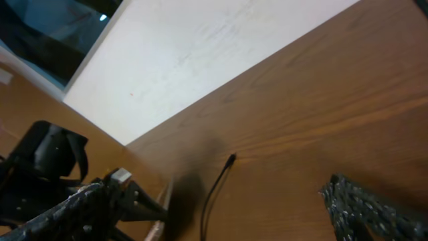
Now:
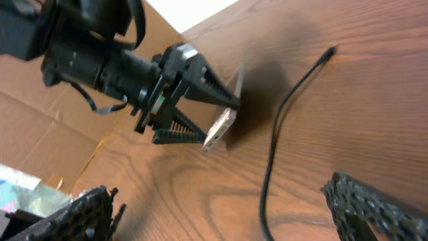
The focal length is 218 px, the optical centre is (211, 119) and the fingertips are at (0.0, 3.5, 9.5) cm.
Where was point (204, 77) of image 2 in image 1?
[137, 201]
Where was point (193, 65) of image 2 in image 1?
[128, 191]
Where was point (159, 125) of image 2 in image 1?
out of view
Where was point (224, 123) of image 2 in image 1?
[154, 233]
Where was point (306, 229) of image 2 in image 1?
out of view
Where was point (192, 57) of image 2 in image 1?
[127, 184]
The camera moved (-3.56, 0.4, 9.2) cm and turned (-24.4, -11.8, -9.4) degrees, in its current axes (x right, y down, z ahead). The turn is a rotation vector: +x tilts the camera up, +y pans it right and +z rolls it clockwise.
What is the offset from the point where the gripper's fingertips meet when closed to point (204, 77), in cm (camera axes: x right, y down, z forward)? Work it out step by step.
Same point in image 1: (137, 201)
Lens distortion: small, but there's too little parallax to triangulate reliably
Depth by eye ≈ 24.1 cm
Right of the camera = (x - centre x) × depth / focal length = (204 - 211) × 24.1 / 218 = -0.8 cm
Down from the camera = (y - centre y) × depth / focal length = (77 - 119) × 24.1 / 218 = -4.6 cm
Offset = (right, down, depth) - fingertips = (-0.8, -4.6, 24.1) - (0.0, 3.5, 9.5) = (-0.8, -8.1, 14.6) cm
Is that point where the fingertips would close? no
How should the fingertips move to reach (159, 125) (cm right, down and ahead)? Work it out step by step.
Same point in image 1: out of view, so can't triangulate
Depth by eye ≈ 28.0 cm
Right of the camera = (x - centre x) × depth / focal length = (159 - 211) × 28.0 / 218 = -6.7 cm
Down from the camera = (y - centre y) × depth / focal length = (125 - 119) × 28.0 / 218 = 0.8 cm
Offset = (right, down, depth) - fingertips = (-6.7, 0.8, 28.0) - (0.0, 3.5, 9.5) = (-6.7, -2.7, 18.5) cm
Is that point where the fingertips would close? no
